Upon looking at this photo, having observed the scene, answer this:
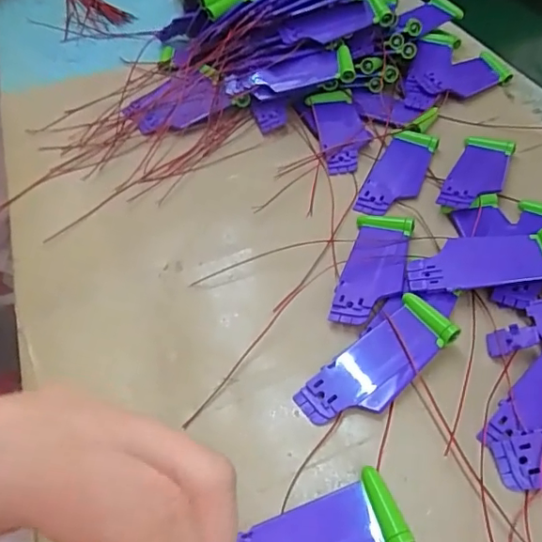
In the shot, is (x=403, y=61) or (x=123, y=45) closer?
(x=403, y=61)

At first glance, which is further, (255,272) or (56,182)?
(56,182)

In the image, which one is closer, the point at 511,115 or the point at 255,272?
the point at 255,272

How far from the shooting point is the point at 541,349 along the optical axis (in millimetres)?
271

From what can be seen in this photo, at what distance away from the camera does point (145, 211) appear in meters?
0.395

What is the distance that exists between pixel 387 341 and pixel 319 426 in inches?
2.27

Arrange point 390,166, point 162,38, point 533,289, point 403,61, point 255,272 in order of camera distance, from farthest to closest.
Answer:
point 162,38 → point 403,61 → point 390,166 → point 255,272 → point 533,289

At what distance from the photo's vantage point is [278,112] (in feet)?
1.439

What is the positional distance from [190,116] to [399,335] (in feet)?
0.876

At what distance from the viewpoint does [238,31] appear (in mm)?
464

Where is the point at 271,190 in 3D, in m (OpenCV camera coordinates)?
(0.001, -0.056, 0.383)

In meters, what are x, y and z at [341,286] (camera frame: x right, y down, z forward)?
(0.042, 0.010, 0.318)

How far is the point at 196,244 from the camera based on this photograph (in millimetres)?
363

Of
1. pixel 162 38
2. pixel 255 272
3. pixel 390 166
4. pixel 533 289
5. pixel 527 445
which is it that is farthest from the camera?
pixel 162 38

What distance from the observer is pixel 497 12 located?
60.5cm

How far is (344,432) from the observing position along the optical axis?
0.265 metres

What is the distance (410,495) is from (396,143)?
0.264 m

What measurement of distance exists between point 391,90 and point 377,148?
0.079 meters

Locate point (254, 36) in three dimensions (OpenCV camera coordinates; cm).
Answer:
(-1.3, -19.6, 46.1)

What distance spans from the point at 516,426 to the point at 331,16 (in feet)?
1.154

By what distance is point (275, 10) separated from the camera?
451 millimetres

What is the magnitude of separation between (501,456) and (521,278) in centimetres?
10.2

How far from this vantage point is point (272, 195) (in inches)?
14.95
